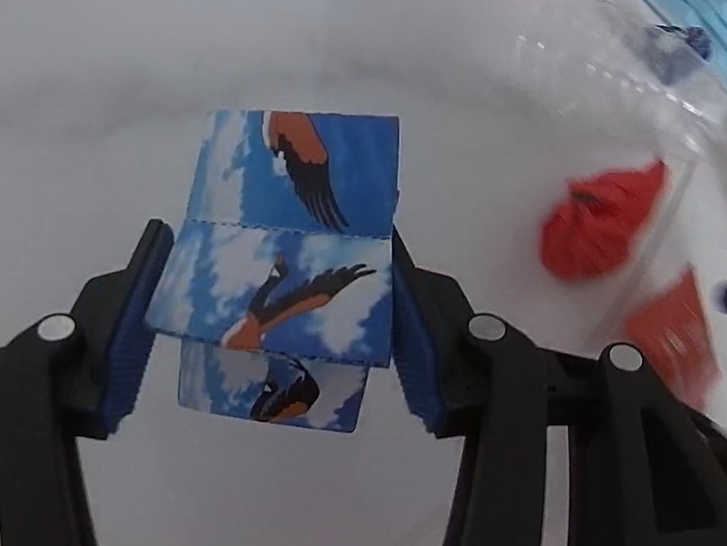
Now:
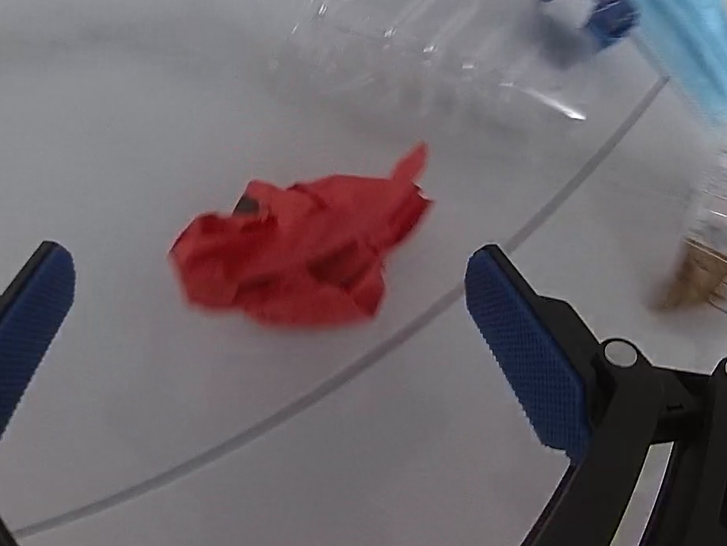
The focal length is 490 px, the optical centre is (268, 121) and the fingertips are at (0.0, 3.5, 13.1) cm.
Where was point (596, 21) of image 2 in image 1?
[688, 51]
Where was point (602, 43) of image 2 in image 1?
[692, 66]
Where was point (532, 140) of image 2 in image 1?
[662, 136]
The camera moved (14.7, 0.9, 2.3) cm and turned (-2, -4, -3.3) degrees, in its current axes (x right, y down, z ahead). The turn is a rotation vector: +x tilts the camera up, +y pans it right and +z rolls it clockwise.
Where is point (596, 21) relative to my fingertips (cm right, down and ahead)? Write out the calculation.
Same point in image 1: (688, 51)
Lens distortion: too large to triangulate
Depth by eye: about 18.5 cm
Right of the camera: about 15.1 cm
Down from the camera: about -4.6 cm
From the fingertips = (right, down, depth) - fingertips = (15.1, -4.6, 18.5) - (0.0, 3.5, 13.1) = (15.1, -8.1, 5.4) cm
Would closing now pinch that exact spot? no
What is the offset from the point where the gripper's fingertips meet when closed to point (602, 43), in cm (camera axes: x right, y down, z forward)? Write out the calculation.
Same point in image 1: (692, 66)
Lens distortion: too large to triangulate
Depth by eye: about 18.6 cm
Right of the camera: about 15.4 cm
Down from the camera: about -3.6 cm
From the fingertips = (right, down, depth) - fingertips = (15.4, -3.6, 18.6) - (0.0, 3.5, 13.1) = (15.4, -7.1, 5.5) cm
Would closing now pinch that exact spot? no
